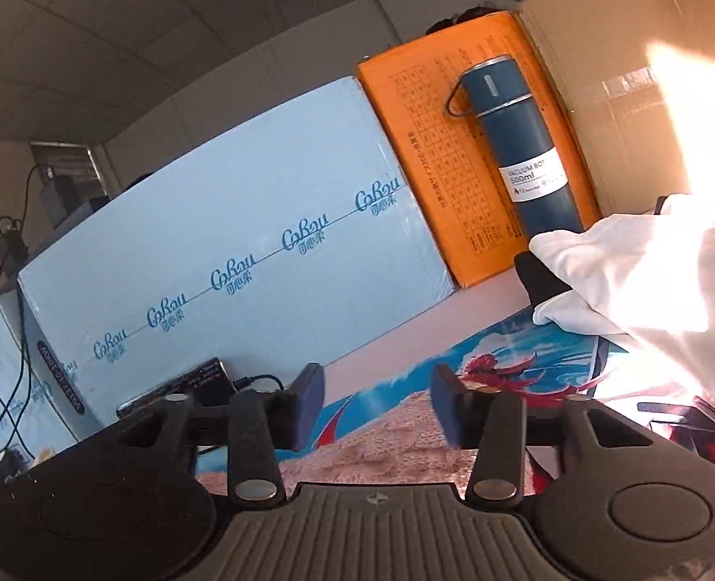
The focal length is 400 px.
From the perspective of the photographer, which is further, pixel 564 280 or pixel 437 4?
pixel 437 4

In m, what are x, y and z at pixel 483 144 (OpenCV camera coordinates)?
(0.136, -0.159, 0.410)

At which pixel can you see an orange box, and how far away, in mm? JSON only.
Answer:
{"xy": [442, 142], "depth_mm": 413}

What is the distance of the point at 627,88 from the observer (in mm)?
326

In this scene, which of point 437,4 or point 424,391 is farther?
point 437,4

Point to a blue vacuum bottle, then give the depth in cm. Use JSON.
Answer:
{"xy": [524, 145], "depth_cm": 34.5}

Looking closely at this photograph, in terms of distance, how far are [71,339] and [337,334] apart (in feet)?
1.038

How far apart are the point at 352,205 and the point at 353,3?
403.8cm

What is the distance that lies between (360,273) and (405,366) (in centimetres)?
12.1

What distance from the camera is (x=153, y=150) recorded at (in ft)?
12.324

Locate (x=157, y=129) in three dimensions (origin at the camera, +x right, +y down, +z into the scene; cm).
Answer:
(-213.0, -167.5, 370.0)

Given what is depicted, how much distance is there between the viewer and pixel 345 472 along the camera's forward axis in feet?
0.769

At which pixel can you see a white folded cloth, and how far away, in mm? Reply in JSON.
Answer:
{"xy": [675, 281], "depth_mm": 197}

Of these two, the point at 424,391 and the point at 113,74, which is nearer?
the point at 424,391

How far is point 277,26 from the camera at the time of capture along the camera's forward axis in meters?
3.289

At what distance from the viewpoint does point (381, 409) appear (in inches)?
12.12

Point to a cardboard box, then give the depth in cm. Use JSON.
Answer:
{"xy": [660, 76], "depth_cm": 30.5}

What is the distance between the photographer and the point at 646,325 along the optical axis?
19.8 centimetres

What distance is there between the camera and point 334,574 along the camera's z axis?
1.65 inches

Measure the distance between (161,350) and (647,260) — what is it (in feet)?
1.529

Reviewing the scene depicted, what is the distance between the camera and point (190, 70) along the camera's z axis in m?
3.289
